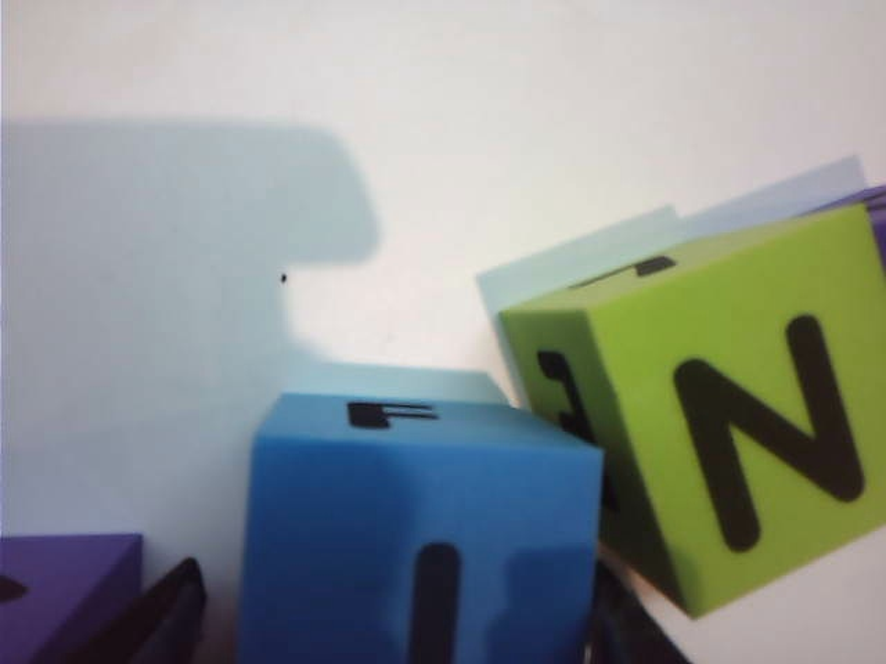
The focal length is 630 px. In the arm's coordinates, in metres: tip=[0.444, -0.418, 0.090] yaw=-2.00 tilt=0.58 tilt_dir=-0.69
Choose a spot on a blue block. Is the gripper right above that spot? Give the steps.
Blue block: at (422, 533)
Spot straight below the gripper: (393, 585)
Gap right in the picture ≈ 0.003 m
Gap up in the picture ≈ 0.009 m
Picture right, in the arm's axes = (cos(yaw), sin(yaw)) = (cos(-2.00), sin(-2.00)) = (-0.416, -0.909)
Picture up, in the arm's axes = (-sin(yaw), cos(yaw)) = (0.909, -0.416)
Move = gap right × picture right + gap up × picture up = 0.003 × (-0.416, -0.909) + 0.009 × (0.909, -0.416) = (0.007, -0.006) m
Target = tip + move = (0.444, -0.418) + (0.007, -0.006) = (0.451, -0.424) m
Length of the move = √(0.007² + (-0.006)²) = 0.009 m
Lined up (within 0.02 m)? 0.009 < 0.02, so yes
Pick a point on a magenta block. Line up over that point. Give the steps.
Magenta block: at (69, 584)
Spot straight below the gripper: (393, 585)
Gap right in the picture ≈ -0.050 m
Gap up in the picture ≈ -0.003 m
Picture right, in the arm's axes = (cos(yaw), sin(yaw)) = (cos(-2.00), sin(-2.00)) = (-0.416, -0.909)
Picture up, in the arm's axes = (-sin(yaw), cos(yaw)) = (0.909, -0.416)
Move = gap right × picture right + gap up × picture up = -0.050 × (-0.416, -0.909) + (-0.003) × (0.909, -0.416) = (0.018, 0.047) m
Target = tip + move = (0.444, -0.418) + (0.018, 0.047) = (0.462, -0.371) m
Length of the move = √(0.018² + 0.047²) = 0.050 m
Lined up before the move (within 0.02 m)? 0.050 ≥ 0.02, so no
